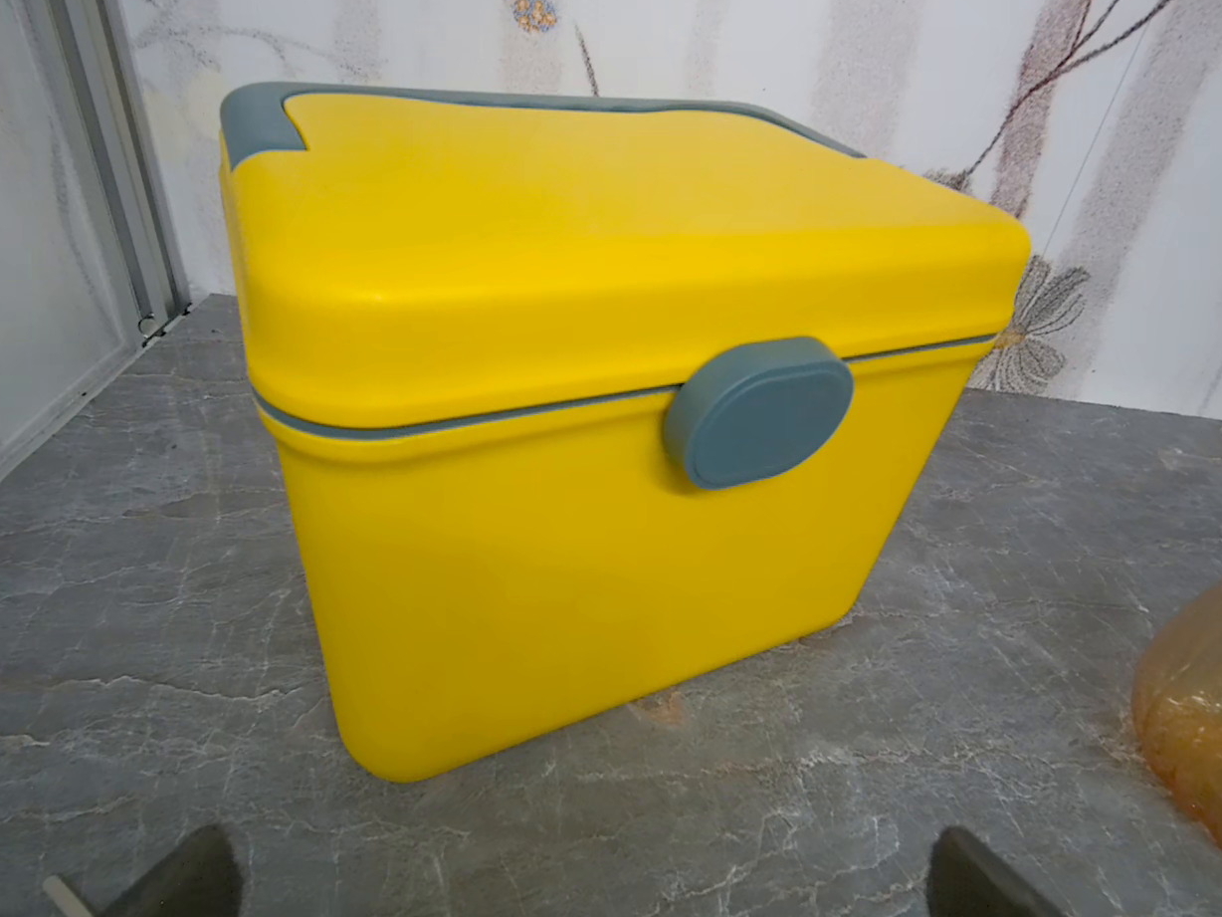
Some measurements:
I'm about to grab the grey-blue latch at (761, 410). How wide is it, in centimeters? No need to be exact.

Best guess: 4cm.

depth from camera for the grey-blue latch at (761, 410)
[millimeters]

148mm from the camera.

